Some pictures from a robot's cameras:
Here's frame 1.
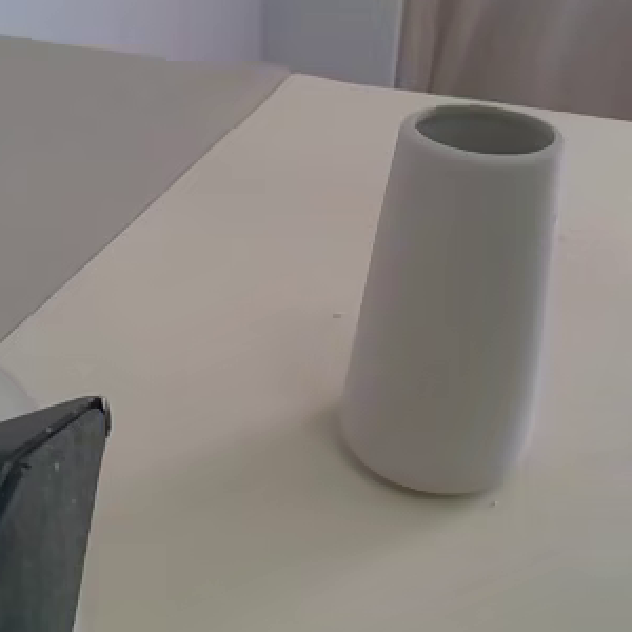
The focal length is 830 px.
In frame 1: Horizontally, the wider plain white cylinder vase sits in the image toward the right.
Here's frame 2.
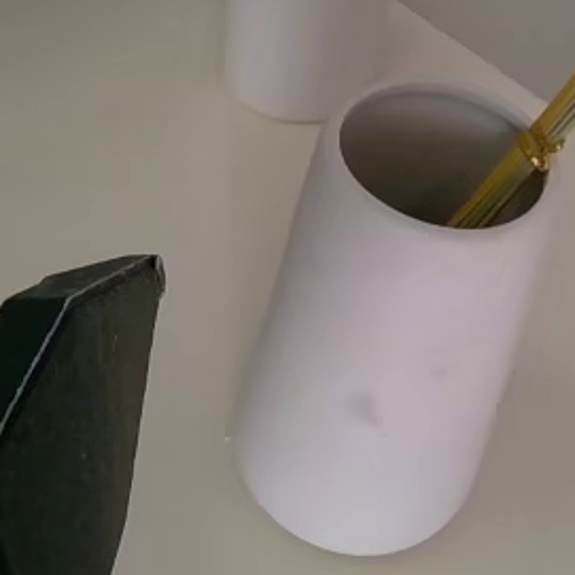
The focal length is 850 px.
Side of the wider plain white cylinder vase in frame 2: right.
